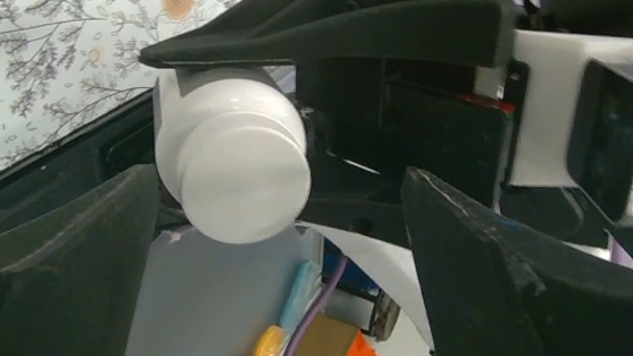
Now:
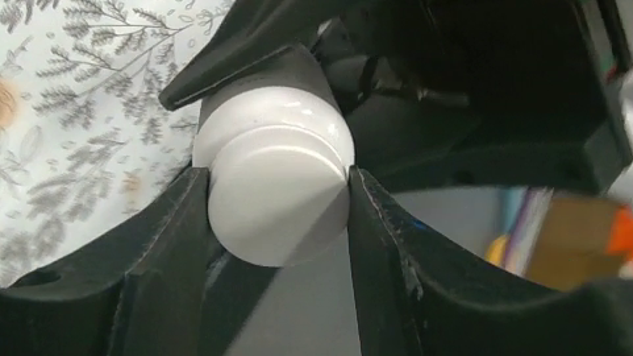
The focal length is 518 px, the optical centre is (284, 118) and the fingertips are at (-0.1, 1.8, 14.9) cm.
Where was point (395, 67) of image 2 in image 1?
[317, 123]
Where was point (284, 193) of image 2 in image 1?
[263, 171]
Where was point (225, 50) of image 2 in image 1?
[228, 39]
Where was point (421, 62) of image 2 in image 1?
[342, 127]
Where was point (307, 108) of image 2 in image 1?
[287, 112]
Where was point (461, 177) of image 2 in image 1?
[361, 224]
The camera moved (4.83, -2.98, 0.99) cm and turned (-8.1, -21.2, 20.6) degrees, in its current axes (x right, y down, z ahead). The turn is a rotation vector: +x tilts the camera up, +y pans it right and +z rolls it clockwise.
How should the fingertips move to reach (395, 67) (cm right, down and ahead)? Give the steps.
Same point in image 1: (317, 123)
Lens distortion: small
With the camera's turn undone = (317, 123) rotated by (8.1, 21.2, -20.6) degrees = (507, -3)
Shift in x = 507 - 395 = 112 px
Pixels from centre = 507 - 284 = 223 px
Depth = (focal length × move right - pixels from centre × move ahead) / shift = (518 × 4.83 - 223 × 0.99) / 112 = (2501.94 - 220.77) / 112 = 2281.17 / 112 = 20.4 cm
Right of the camera = (x - centre x) × depth / focal length = (395 - 284) × 20.4 / 518 = 4.4 cm
Down from the camera = (y - centre y) × depth / focal length = (67 - 118) × 20.4 / 518 = -2.0 cm
Offset = (right, down, depth) - fingertips = (4.4, -2.0, 20.4) - (-0.1, 1.8, 14.9) = (4.5, -3.8, 5.5) cm
Between the fingers? no
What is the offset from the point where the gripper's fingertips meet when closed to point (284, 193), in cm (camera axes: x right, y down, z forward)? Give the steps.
Same point in image 1: (263, 171)
Lens distortion: small
With the camera's turn undone = (263, 171) rotated by (8.1, 21.2, -20.6) degrees = (465, 68)
Shift in x = 465 - 284 = 181 px
Pixels from centre = 465 - 284 = 181 px
Depth = (focal length × move right - pixels from centre × move ahead) / shift = (518 × 4.83 - 181 × 0.99) / 181 = (2501.94 - 179.19) / 181 = 2322.75 / 181 = 12.8 cm
Right of the camera = (x - centre x) × depth / focal length = (284 - 284) × 12.8 / 518 = 0.0 cm
Down from the camera = (y - centre y) × depth / focal length = (193 - 118) × 12.8 / 518 = 1.9 cm
Offset = (right, down, depth) - fingertips = (0.0, 1.9, 12.8) - (-0.1, 1.8, 14.9) = (0.1, 0.1, -2.1) cm
Between the fingers? maybe
